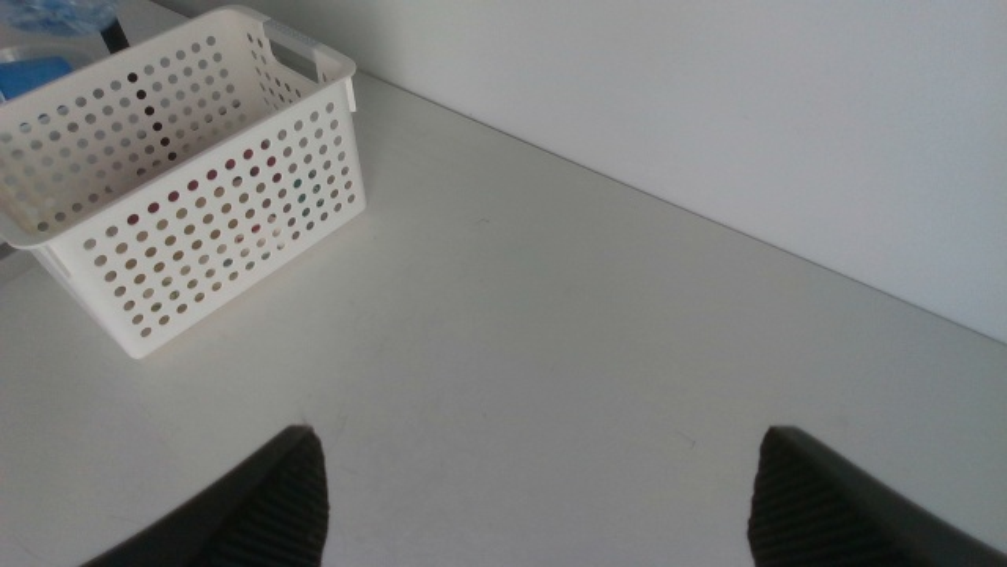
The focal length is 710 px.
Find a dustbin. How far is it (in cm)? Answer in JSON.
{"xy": [205, 174], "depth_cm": 50.1}
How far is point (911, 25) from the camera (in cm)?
43.9
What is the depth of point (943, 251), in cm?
52.5
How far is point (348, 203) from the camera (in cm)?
64.9
